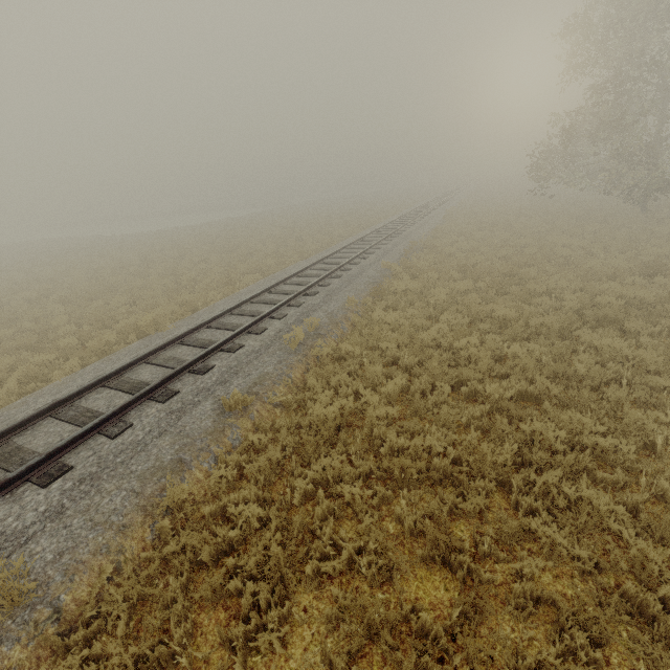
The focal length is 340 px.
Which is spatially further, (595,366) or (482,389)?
(595,366)

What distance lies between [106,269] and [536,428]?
23641mm

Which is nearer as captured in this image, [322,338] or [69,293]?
[322,338]

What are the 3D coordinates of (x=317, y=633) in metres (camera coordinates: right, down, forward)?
(-0.19, 3.30, 3.70)

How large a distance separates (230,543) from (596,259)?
16.3 metres

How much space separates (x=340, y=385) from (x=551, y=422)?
4.00m

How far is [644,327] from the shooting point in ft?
28.1

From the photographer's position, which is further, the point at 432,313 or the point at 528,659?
the point at 432,313

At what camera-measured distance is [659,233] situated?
55.2 ft

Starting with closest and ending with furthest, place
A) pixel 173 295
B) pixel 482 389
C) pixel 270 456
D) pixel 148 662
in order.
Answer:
pixel 148 662 < pixel 270 456 < pixel 482 389 < pixel 173 295

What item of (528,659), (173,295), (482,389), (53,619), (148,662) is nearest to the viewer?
(528,659)

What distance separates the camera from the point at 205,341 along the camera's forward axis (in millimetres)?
9156

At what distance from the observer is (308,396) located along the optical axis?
7301 millimetres

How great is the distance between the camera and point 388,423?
21.2 feet

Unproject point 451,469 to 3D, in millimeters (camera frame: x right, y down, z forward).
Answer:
(1810, 2086, 5195)

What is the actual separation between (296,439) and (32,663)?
3887 millimetres

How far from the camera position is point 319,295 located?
12.0 meters

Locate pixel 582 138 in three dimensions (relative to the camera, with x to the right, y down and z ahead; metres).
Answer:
(17.02, -13.49, 23.03)

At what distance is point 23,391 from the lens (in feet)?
28.1

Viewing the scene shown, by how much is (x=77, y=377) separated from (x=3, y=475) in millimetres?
3500

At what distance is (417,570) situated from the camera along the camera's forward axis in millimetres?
4191
